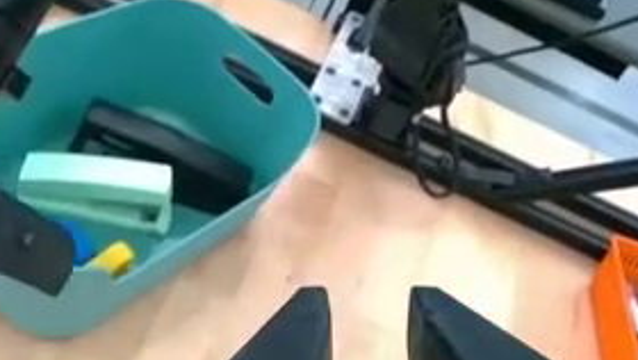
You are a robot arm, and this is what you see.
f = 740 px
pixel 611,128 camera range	2.370 m.
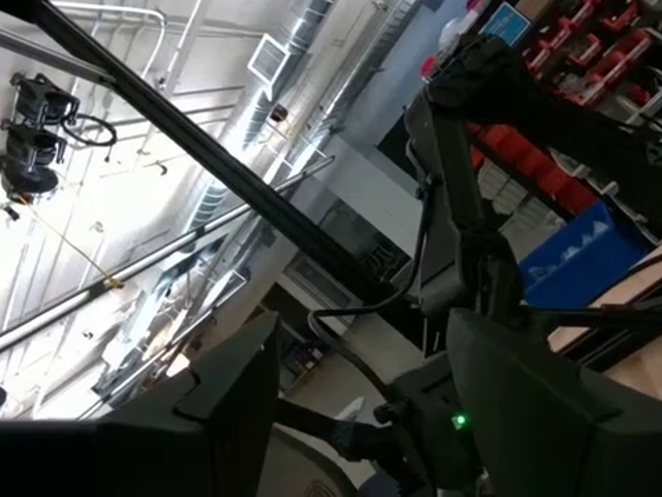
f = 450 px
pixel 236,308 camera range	5.081 m.
